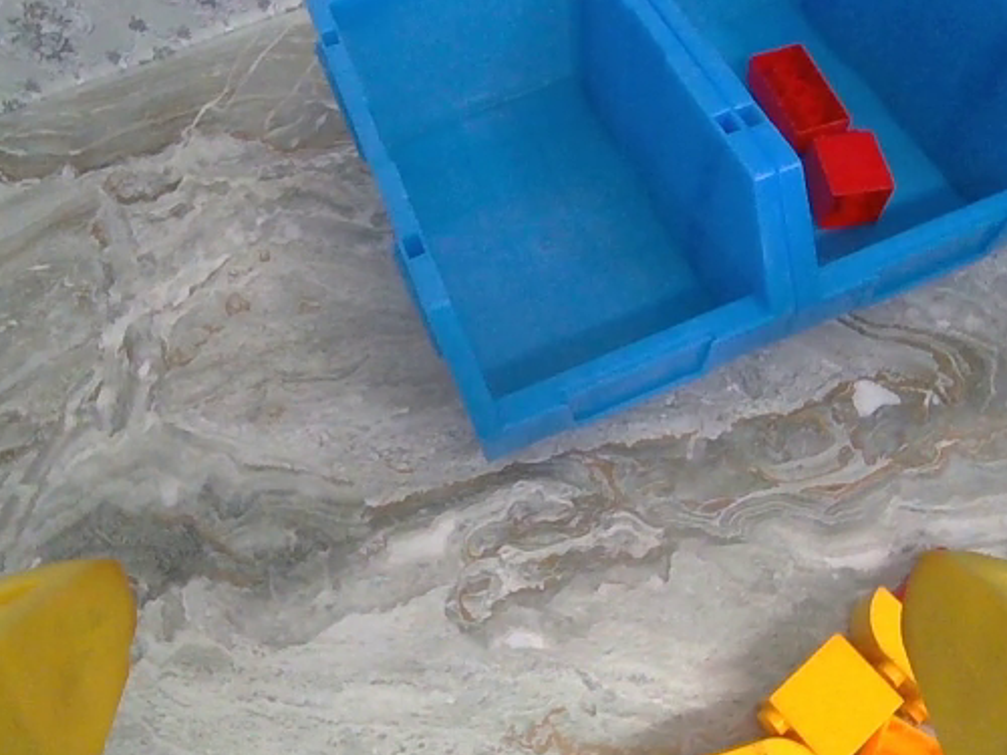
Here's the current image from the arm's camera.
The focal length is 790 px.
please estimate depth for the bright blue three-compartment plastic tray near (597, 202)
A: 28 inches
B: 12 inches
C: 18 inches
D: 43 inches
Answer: C: 18 inches
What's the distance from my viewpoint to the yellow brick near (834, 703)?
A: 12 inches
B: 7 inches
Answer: A: 12 inches
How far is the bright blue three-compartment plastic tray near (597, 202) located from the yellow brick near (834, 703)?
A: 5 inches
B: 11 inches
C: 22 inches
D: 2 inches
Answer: B: 11 inches
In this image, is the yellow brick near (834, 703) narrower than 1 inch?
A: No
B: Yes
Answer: A: No
